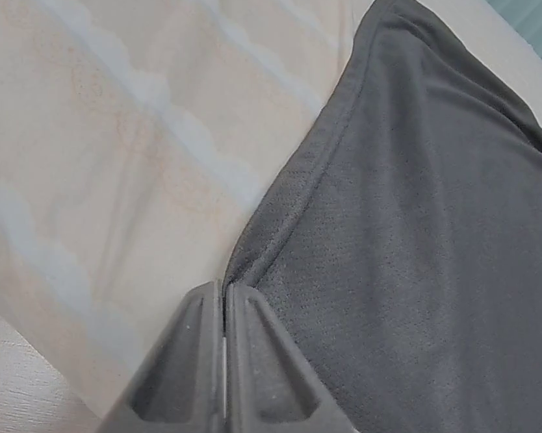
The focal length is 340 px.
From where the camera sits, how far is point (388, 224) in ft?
0.54

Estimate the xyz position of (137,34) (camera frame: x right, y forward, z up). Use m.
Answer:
(-0.063, 0.133, 0.083)

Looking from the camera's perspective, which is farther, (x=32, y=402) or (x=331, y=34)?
(x=32, y=402)

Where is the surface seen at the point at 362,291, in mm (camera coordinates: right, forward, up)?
(36, 135, -30)

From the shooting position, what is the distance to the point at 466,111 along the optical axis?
0.927 feet

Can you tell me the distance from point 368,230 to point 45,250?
0.434 feet

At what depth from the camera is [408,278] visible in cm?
14.7

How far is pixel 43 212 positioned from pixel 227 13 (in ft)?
0.49

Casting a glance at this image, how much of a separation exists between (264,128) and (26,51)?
0.368 ft

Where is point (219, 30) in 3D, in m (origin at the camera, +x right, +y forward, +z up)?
(-0.026, 0.162, 0.100)

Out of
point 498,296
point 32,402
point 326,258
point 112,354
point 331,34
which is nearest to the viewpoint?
point 112,354

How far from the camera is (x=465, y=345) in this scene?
0.15m

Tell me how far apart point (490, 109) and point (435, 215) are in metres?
0.21

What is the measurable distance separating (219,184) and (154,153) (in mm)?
28

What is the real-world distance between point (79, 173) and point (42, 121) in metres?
0.03

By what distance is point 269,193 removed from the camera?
0.14 metres

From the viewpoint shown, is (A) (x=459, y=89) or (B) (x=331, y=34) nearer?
(B) (x=331, y=34)

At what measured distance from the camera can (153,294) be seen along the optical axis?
0.11 m

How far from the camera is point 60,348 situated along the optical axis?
11.2 cm

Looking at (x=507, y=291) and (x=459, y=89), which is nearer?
(x=507, y=291)

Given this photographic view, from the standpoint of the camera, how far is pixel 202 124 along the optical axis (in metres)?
0.14

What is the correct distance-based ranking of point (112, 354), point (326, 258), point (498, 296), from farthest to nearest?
point (498, 296) → point (326, 258) → point (112, 354)

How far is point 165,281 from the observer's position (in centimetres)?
11.3
